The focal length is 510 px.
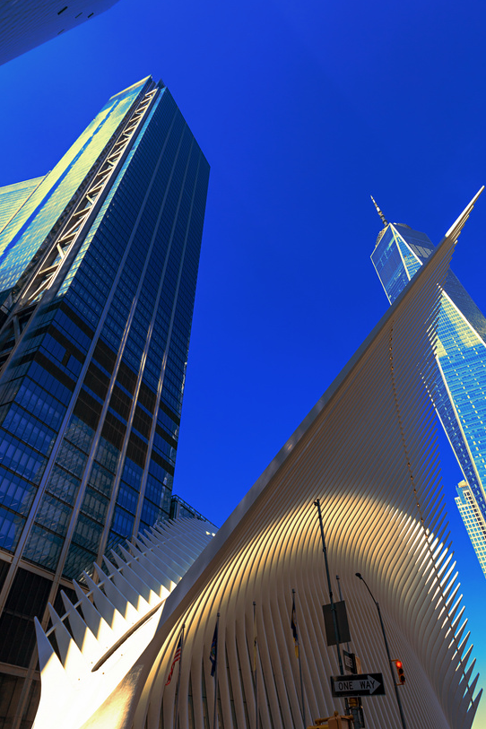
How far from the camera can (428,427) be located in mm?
33313

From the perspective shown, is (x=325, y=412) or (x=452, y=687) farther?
(x=452, y=687)

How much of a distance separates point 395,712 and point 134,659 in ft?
58.3

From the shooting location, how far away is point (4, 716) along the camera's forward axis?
43377 millimetres

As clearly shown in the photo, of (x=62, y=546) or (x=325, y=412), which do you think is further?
(x=62, y=546)

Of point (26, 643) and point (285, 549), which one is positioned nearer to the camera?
point (285, 549)

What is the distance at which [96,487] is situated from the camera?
6349 centimetres

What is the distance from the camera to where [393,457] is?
3067cm

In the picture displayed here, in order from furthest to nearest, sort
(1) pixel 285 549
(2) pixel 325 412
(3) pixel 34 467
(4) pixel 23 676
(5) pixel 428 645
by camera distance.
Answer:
(3) pixel 34 467, (4) pixel 23 676, (5) pixel 428 645, (1) pixel 285 549, (2) pixel 325 412

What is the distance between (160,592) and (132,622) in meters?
3.86

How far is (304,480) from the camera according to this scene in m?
23.2

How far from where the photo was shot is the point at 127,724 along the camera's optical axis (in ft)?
56.6

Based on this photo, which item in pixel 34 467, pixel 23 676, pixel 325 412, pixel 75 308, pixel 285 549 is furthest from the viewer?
pixel 75 308

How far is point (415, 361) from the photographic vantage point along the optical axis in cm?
3172

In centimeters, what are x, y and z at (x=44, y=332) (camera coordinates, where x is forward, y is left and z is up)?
(6250, 2388, 403)

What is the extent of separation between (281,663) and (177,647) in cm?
708

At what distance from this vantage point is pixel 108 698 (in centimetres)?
1725

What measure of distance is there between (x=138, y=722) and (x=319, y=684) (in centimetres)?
1042

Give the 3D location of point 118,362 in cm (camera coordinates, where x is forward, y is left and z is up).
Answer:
(7539, 1801, 42)

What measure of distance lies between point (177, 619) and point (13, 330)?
198 ft

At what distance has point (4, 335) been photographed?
70.4 m

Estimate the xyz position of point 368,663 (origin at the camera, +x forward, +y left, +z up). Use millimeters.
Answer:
(28974, -6931, -16333)

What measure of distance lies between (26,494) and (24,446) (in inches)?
189
